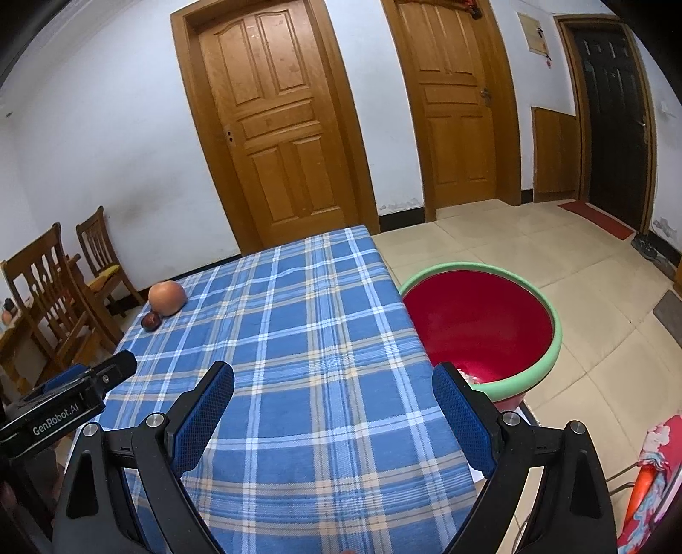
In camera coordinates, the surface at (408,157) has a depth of 59.3 inches.
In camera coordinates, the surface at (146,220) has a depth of 57.4 inches.
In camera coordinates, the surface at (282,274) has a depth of 17.7 inches.
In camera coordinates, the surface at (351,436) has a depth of 7.9 inches.
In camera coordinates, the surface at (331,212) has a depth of 74.1 inches.
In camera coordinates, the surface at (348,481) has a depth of 6.6 inches.
